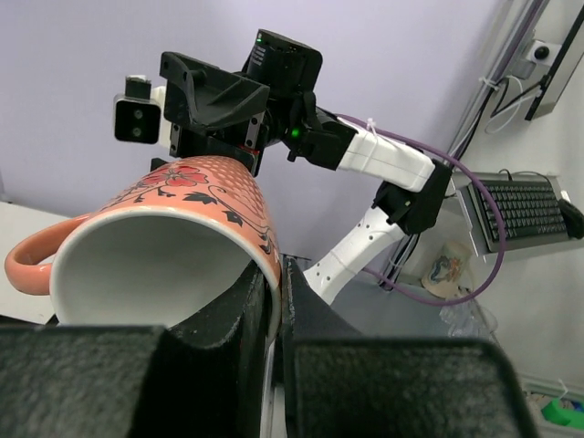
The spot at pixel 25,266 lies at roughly 0.142 metres from the camera.
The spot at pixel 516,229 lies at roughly 0.730 metres from the camera.
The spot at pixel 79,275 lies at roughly 0.132 metres from the camera.
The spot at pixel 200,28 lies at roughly 0.704 metres from the camera.
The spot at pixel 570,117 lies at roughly 0.855 metres from the camera.
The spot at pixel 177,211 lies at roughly 0.111 metres from the camera.
